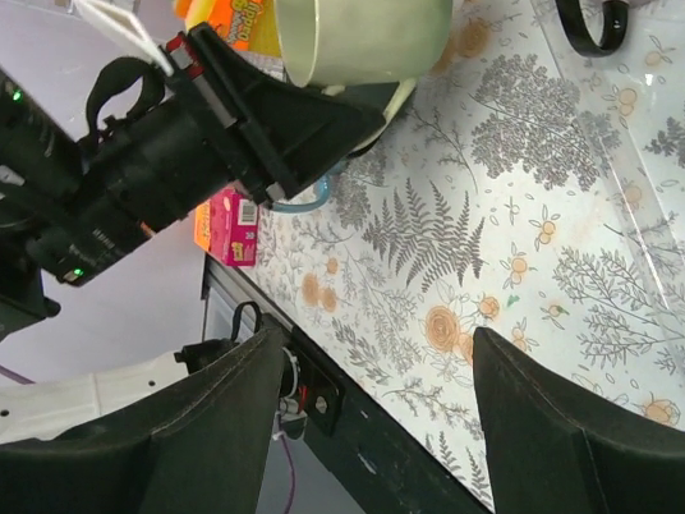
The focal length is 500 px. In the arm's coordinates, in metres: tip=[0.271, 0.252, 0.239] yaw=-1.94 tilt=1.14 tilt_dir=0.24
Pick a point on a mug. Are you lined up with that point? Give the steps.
Mug: at (362, 17)
Going straight down, the gripper lands at: (680, 297)
Offset right in the picture ≈ -0.102 m
Offset up in the picture ≈ 0.153 m
Picture right, in the arm's axes = (cos(yaw), sin(yaw)) = (cos(-1.94), sin(-1.94)) = (-0.361, -0.933)
Picture up, in the arm's axes = (-sin(yaw), cos(yaw)) = (0.933, -0.361)
Move = offset right * picture right + offset up * picture up = -0.102 * (-0.361, -0.933) + 0.153 * (0.933, -0.361) = (0.180, 0.040) m
Goal = tip + move = (0.271, 0.252) + (0.180, 0.040) = (0.451, 0.292) m
Distance to move = sqrt(0.180^2 + 0.040^2) = 0.184 m
Lined up (within 0.02 m)? 0.184 >= 0.02, so no
